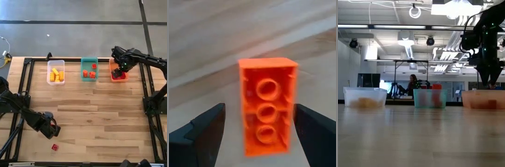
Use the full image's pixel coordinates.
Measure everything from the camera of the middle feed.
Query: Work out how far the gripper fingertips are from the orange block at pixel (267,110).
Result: 0.012 metres
